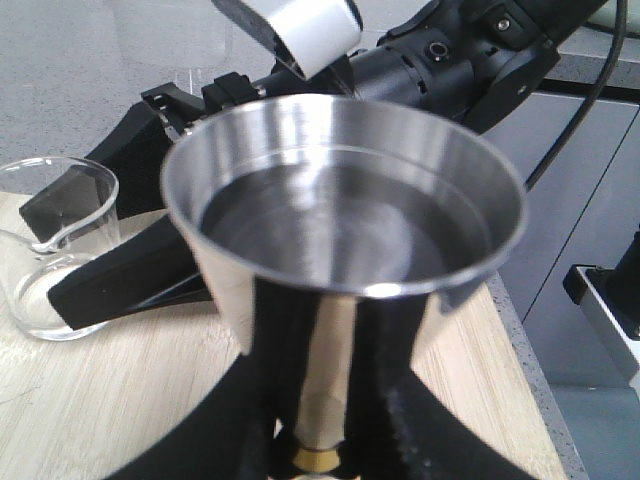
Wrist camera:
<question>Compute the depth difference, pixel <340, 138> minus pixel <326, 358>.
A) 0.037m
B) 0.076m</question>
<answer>A</answer>
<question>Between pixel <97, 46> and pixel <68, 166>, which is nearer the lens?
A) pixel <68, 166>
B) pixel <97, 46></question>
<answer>A</answer>
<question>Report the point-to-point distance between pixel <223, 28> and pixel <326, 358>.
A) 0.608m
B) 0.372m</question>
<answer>A</answer>
